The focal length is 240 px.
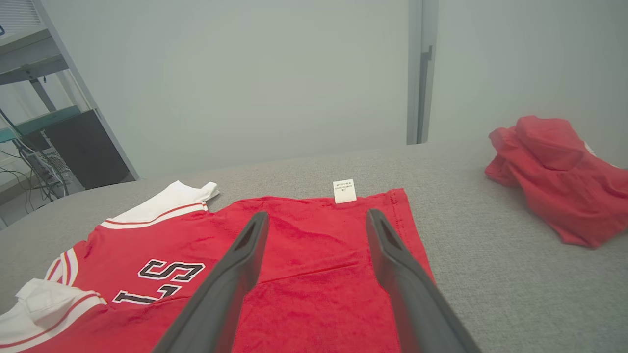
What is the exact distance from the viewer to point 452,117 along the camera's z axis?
682mm

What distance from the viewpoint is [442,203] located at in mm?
274

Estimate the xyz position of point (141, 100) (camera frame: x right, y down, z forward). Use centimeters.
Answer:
(-52.9, -29.6, 72.9)

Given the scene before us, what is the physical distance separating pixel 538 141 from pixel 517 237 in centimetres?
10.0

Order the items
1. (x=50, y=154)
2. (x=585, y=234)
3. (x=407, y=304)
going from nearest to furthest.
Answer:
1. (x=407, y=304)
2. (x=585, y=234)
3. (x=50, y=154)

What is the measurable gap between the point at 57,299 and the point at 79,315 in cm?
2.6

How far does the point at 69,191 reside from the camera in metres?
1.316

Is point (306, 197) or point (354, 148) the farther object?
point (354, 148)

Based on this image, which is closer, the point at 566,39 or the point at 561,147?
the point at 561,147

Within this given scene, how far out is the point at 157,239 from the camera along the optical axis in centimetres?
28.5

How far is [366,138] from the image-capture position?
0.736 metres

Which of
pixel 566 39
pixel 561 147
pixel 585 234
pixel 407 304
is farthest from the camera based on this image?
pixel 566 39

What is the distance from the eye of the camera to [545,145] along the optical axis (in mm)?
229

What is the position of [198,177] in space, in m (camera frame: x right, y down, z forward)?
(-0.223, -0.038, 0.469)

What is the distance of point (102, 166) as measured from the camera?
1.500 metres

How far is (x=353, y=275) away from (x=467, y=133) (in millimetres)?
693

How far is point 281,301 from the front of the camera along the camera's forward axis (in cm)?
19.6

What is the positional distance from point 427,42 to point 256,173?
21.13 inches

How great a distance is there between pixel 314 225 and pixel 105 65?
0.843 meters

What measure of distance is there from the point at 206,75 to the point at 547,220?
0.783 meters

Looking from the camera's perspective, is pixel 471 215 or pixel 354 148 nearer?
pixel 471 215

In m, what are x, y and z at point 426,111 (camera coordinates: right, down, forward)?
(0.317, -0.243, 0.681)

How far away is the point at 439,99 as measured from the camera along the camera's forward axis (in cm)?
65.8
